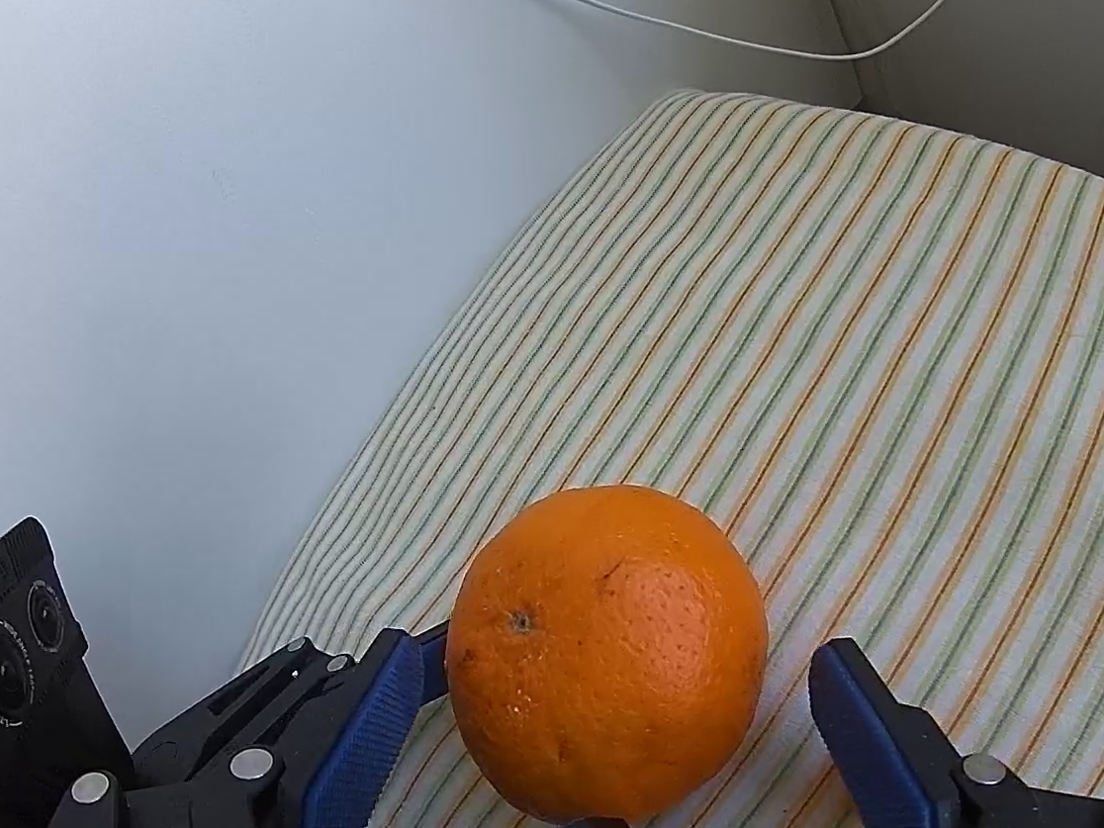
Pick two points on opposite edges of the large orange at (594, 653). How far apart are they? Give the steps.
Physical size ≈ 5.9 cm
Endpoints: (446, 652), (767, 656)
Size in the image = √((767 − 446)² + (656 − 652)²) = 321 px
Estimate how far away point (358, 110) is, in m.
0.17
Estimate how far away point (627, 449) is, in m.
0.17
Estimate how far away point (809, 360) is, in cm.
15.0
